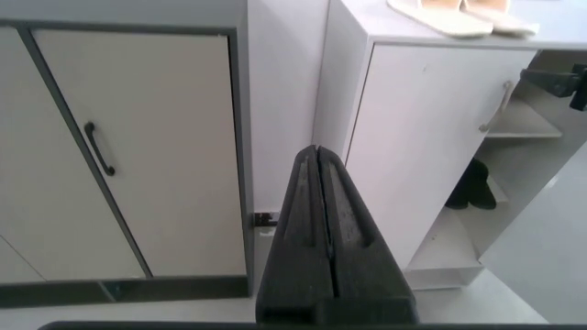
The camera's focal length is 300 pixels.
[INFO] depth of the black slippers at (472, 183): 77.8cm
[INFO] camera-to-spot at (57, 172) distance: 54.5cm
[INFO] spatial distance the black slippers at (472, 183) to the spot at (170, 192): 73.8cm
[INFO] viewer distance to the spot at (417, 223): 70.4cm
[INFO] estimated depth of the spot at (177, 231): 66.4cm
[INFO] foreground pick, the spot at (23, 217) vs the spot at (381, 75): the spot at (381, 75)
